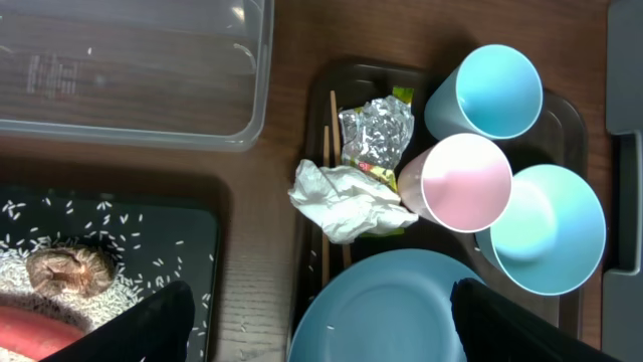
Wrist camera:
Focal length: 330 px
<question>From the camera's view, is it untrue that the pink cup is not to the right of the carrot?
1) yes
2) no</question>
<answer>1) yes</answer>
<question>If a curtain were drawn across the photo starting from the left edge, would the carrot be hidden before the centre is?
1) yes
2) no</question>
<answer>1) yes</answer>
